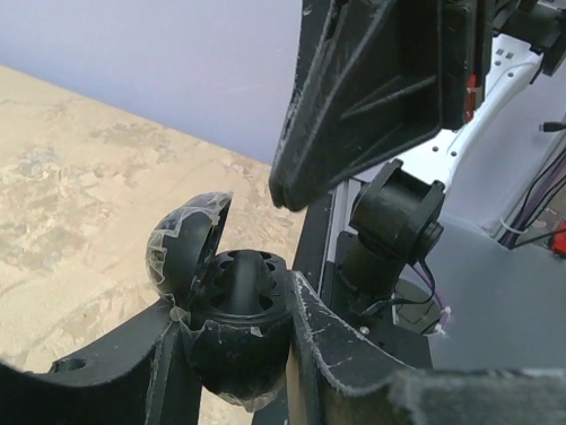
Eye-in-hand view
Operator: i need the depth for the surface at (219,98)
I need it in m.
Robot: Its depth is about 0.739 m.
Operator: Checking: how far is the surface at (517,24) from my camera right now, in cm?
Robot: Somewhere near 46.5 cm.
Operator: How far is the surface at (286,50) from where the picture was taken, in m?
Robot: 0.685 m or so.
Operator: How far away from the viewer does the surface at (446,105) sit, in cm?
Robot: 18.1 cm or so.
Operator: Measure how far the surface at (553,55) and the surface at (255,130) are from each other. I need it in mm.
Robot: Estimated: 440 mm.
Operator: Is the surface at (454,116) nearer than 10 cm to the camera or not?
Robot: no
